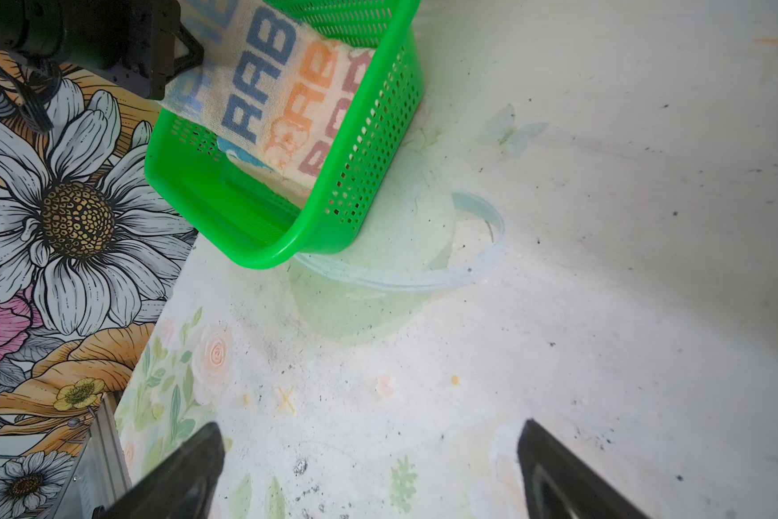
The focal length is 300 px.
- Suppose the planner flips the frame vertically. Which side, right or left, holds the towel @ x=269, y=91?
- left
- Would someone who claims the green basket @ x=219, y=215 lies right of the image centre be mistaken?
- yes
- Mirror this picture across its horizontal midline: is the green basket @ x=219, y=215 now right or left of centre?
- left
